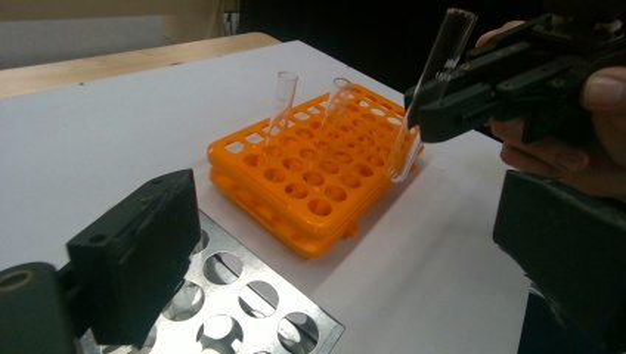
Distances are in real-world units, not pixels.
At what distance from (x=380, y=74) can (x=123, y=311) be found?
1.260 meters

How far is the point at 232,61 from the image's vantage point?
503mm

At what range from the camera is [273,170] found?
25.9cm

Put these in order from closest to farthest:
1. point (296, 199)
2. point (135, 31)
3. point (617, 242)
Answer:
point (617, 242)
point (296, 199)
point (135, 31)

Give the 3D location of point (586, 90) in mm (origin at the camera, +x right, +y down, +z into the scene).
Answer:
(138, -44, 160)

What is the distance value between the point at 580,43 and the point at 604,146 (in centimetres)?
8.6

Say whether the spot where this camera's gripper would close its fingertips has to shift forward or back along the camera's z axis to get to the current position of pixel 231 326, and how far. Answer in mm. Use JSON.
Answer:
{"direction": "forward", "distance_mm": 25}

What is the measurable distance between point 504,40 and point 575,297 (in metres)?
0.185

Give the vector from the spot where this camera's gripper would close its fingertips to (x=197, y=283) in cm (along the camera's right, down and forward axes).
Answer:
(-6.3, 4.7, 3.6)

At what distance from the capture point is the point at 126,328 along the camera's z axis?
62 millimetres

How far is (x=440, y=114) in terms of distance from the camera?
16.7 centimetres

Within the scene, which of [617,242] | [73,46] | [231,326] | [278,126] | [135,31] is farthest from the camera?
[135,31]

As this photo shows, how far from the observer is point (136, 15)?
1473 millimetres

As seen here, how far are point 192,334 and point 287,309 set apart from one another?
42 millimetres

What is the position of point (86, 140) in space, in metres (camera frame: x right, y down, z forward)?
(-0.215, -0.034, 0.302)

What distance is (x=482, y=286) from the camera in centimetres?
27.6

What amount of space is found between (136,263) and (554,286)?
0.309ft

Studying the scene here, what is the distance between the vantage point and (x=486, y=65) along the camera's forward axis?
0.192m

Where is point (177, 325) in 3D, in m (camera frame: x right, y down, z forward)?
(-0.056, 0.061, 0.132)

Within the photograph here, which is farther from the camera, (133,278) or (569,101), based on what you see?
(569,101)

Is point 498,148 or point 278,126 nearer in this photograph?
point 278,126

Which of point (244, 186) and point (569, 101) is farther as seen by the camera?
point (244, 186)

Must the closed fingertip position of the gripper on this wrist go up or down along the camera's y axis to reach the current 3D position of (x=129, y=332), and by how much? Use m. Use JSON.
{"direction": "down", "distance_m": 0.029}

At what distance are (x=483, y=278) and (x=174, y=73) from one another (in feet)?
1.443

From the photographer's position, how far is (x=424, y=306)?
250 mm

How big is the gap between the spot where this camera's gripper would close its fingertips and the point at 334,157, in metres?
0.180

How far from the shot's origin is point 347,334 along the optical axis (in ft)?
0.724
